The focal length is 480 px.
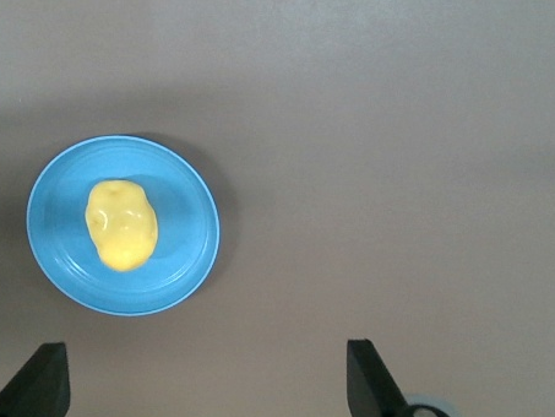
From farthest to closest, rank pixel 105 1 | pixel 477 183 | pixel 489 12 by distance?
1. pixel 477 183
2. pixel 489 12
3. pixel 105 1

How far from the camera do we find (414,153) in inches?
19.42

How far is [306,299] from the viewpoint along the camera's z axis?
54.1 cm

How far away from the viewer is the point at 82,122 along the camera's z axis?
1.506 ft

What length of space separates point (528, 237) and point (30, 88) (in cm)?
54.2

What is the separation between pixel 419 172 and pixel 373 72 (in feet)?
0.38

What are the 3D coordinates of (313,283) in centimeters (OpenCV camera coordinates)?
(3.8, 8.2, 53.5)

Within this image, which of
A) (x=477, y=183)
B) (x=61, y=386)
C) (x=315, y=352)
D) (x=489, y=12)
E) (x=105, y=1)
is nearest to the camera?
(x=61, y=386)

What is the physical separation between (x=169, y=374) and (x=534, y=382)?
43.2cm

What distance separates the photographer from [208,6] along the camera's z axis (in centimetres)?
43.2

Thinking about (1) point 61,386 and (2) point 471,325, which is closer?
(1) point 61,386

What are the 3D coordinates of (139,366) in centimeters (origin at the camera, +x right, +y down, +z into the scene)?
(-16.3, 18.5, 55.7)

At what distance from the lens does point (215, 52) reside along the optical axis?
1.463 ft

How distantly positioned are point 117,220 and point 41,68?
0.17 m

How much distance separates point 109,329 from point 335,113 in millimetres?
348

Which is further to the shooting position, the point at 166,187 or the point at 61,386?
the point at 166,187

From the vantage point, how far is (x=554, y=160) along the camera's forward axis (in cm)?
50.5

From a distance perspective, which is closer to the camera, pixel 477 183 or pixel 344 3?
pixel 344 3

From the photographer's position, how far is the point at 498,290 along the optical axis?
0.55 m

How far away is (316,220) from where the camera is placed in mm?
510

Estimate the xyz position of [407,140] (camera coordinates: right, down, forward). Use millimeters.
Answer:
(131, -70, 488)

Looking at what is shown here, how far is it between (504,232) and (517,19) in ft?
0.72

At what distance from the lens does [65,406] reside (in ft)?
0.47
